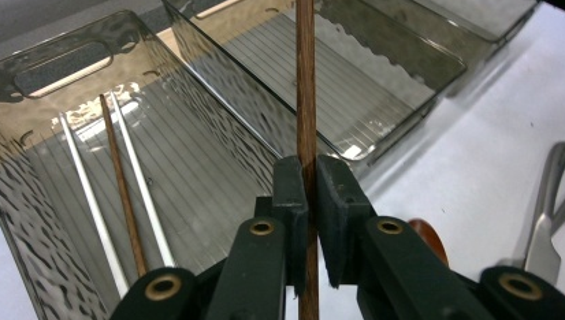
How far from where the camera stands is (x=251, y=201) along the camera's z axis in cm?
26.1

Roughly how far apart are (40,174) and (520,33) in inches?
23.27

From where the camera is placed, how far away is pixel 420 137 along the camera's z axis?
1.005 ft

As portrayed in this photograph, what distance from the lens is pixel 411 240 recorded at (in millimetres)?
65

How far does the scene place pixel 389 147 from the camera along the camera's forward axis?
10.23 inches

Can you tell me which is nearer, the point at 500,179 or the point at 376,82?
the point at 500,179

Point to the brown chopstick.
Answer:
[305,99]

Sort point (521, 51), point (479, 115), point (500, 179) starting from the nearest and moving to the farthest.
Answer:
point (500, 179) < point (479, 115) < point (521, 51)

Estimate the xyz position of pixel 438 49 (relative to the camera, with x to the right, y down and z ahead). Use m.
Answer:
(0.139, -0.098, 0.262)

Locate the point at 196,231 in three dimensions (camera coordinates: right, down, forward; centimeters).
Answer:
(-7.2, 6.0, 24.6)

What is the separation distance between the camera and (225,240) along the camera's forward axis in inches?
9.59

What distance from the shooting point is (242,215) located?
255mm

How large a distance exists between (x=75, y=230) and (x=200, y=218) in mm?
102

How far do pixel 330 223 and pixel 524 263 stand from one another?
0.817 feet

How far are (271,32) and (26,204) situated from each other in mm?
311

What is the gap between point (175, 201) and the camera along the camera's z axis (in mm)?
259

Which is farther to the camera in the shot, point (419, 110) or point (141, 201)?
point (141, 201)

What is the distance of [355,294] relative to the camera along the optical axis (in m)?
0.229
